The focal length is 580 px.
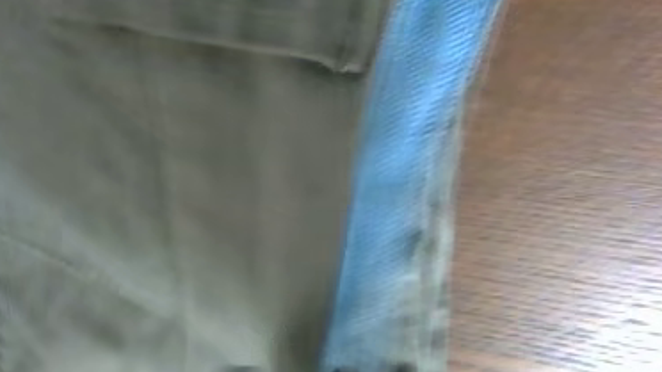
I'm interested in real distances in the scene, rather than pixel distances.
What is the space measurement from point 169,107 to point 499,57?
0.316ft

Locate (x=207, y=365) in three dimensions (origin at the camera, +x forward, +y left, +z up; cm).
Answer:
(20.3, 4.4, -6.4)

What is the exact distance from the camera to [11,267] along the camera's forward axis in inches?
8.11

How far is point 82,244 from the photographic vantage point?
0.197m

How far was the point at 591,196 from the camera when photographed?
0.532 feet

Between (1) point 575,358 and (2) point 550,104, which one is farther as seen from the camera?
(1) point 575,358

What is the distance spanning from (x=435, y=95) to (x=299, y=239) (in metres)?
0.060

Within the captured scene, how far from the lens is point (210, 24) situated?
162 mm

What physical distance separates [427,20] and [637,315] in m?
0.103

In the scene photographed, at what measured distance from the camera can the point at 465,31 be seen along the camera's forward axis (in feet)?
0.499

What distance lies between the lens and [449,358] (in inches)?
7.35

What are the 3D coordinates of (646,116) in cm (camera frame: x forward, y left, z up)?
(15.3, -8.0, 1.8)

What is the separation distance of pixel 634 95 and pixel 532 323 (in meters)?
0.071

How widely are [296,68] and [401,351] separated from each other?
94 mm

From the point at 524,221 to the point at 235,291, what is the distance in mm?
92

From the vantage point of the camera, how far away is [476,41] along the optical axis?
15.4 centimetres

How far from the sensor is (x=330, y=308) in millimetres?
184

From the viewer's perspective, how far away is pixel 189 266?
0.191 meters

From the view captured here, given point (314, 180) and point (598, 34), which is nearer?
point (598, 34)

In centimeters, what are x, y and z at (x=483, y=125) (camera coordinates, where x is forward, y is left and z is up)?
(16.1, -4.1, 1.7)

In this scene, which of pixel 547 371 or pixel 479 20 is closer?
pixel 479 20
